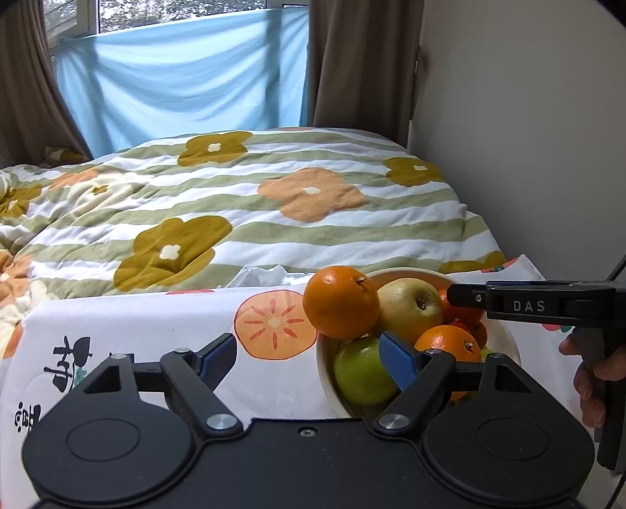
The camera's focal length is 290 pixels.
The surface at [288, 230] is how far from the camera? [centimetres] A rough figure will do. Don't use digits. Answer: sixty-seven centimetres
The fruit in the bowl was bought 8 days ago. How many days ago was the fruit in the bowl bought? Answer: The fruit in the bowl was bought 8 days ago.
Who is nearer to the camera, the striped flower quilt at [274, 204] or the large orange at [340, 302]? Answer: the large orange
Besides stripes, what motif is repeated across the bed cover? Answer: Flowers
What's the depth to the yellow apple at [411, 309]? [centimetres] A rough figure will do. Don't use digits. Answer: twenty-two centimetres
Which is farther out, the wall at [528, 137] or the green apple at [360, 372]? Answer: the wall
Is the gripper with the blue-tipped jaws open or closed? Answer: Open
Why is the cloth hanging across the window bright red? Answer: The cloth hanging across the window is light blue, not red.
